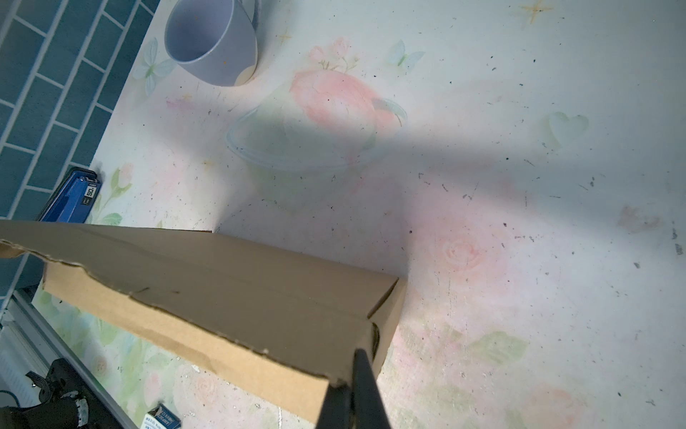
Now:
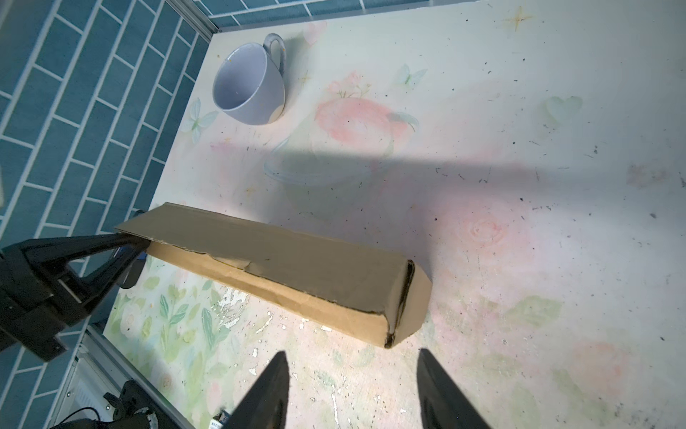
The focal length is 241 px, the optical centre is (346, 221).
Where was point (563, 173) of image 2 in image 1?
[554, 203]
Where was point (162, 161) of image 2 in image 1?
[109, 109]
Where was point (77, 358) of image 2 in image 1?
[2, 326]
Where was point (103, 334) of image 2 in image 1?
[32, 302]
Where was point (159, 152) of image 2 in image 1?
[105, 97]
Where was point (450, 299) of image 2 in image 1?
[414, 321]
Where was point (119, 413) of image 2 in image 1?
[45, 394]
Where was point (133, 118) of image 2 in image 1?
[69, 50]
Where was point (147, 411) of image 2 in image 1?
[76, 396]
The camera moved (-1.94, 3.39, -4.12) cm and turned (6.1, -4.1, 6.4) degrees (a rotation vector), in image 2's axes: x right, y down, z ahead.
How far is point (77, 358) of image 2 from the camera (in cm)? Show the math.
In image 1: (2, 326)
Lens distortion: small, but non-square pixels can throw off triangulation
Estimated depth: about 55.4 cm
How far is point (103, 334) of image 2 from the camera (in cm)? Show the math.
In image 1: (32, 302)
Lens distortion: small, but non-square pixels can throw off triangulation
Estimated depth: about 54.5 cm
